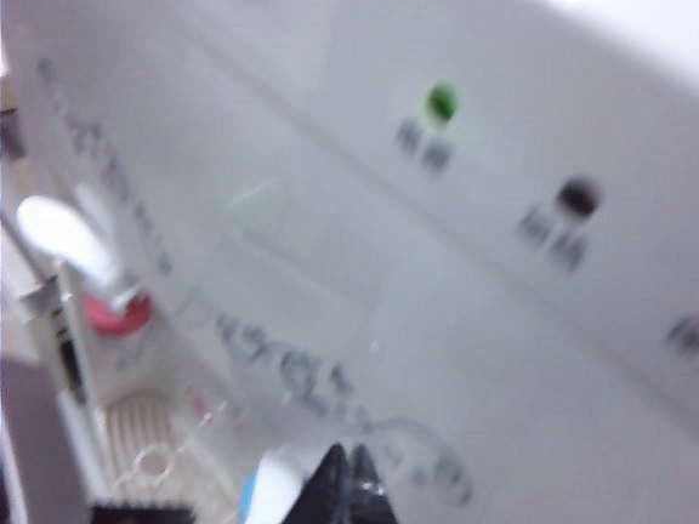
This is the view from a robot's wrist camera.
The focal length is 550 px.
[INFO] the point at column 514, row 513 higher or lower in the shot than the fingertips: lower
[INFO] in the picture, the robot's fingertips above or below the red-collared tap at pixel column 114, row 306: below
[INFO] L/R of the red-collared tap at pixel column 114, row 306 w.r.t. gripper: left
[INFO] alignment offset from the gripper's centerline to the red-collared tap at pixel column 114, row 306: left by 103 mm, down by 57 mm
